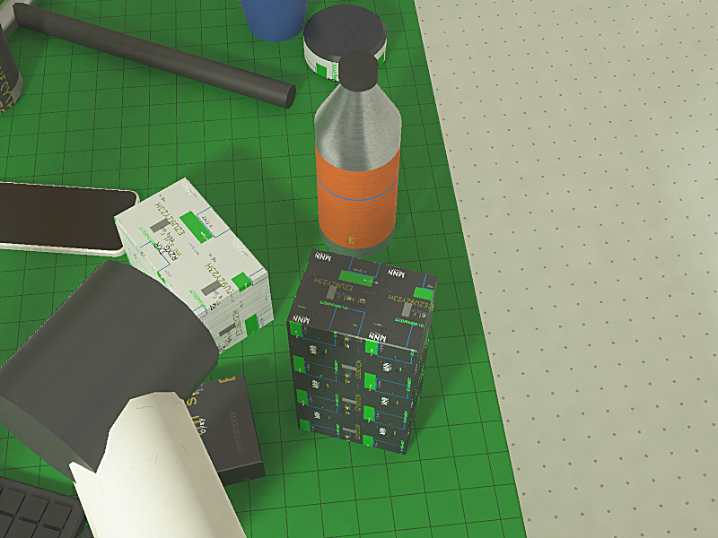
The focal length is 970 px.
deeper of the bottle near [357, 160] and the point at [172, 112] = point at [172, 112]
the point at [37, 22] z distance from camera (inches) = 39.5
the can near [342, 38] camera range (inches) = 38.3
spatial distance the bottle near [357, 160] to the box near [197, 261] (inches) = 5.9
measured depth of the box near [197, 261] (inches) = 30.3
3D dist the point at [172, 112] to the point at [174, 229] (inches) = 8.5
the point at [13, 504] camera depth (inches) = 28.3
